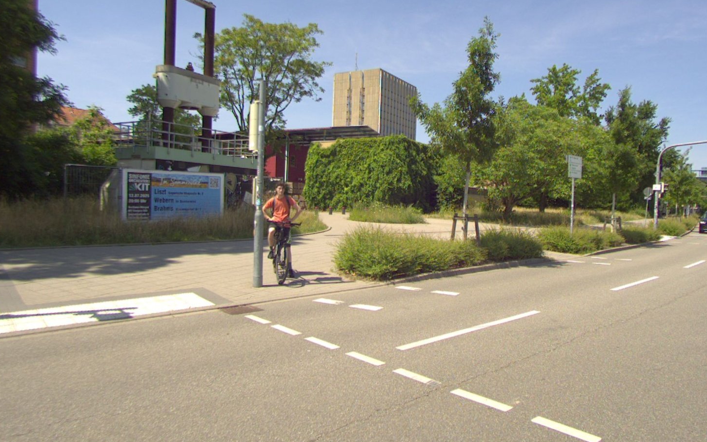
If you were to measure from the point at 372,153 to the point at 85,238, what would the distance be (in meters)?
27.0

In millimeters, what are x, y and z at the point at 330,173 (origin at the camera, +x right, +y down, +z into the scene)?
(-1820, -3744, 39328)

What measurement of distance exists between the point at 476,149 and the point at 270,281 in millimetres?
6572

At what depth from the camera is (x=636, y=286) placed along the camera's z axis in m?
9.46

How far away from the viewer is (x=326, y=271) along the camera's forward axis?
33.7 ft

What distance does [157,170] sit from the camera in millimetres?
15782

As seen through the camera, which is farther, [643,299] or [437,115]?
[437,115]

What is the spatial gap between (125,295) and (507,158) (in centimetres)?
3110

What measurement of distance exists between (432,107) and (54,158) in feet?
65.3

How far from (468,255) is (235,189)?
1087cm

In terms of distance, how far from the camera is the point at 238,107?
45449 mm

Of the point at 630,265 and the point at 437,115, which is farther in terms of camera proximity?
the point at 630,265

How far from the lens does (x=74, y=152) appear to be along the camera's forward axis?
80.2 ft

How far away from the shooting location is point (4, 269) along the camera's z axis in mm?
8954

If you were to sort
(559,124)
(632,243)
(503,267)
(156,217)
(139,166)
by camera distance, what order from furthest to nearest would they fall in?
1. (559,124)
2. (632,243)
3. (139,166)
4. (156,217)
5. (503,267)

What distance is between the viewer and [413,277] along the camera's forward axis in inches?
389

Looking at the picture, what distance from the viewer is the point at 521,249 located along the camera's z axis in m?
13.5

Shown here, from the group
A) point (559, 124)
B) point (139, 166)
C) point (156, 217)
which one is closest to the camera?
point (156, 217)

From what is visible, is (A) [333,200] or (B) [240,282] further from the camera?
(A) [333,200]

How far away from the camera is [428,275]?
1018 centimetres

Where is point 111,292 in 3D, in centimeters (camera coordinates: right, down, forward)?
(-372, 106, 763)

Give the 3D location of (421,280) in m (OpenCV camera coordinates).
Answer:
(1.38, 1.15, 9.73)

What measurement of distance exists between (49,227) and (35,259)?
10.5 ft
